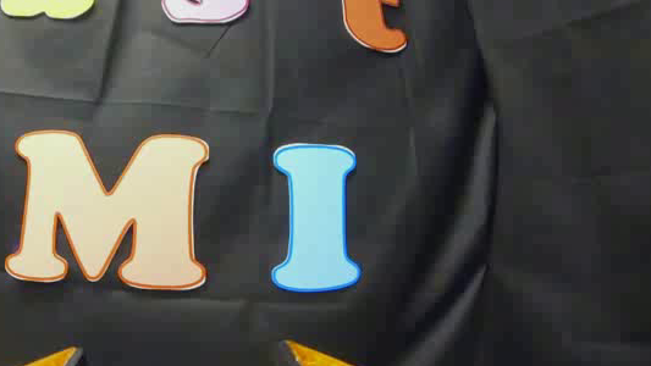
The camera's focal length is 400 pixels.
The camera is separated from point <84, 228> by 549 millimetres.
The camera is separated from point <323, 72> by 805 millimetres.
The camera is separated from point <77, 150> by 567 millimetres.
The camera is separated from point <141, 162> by 610 millimetres.
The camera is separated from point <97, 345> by 534 millimetres.
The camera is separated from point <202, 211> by 639 millimetres.
